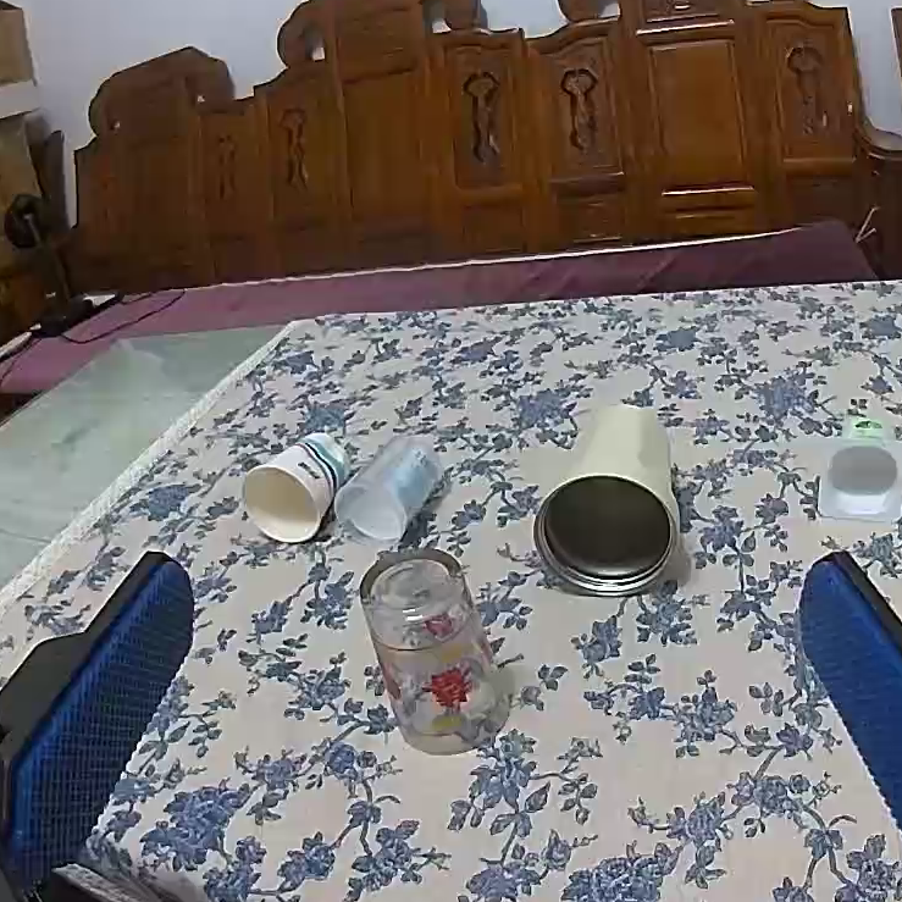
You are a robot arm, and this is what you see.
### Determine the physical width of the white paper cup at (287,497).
63mm.

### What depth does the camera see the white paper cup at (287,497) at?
573mm.

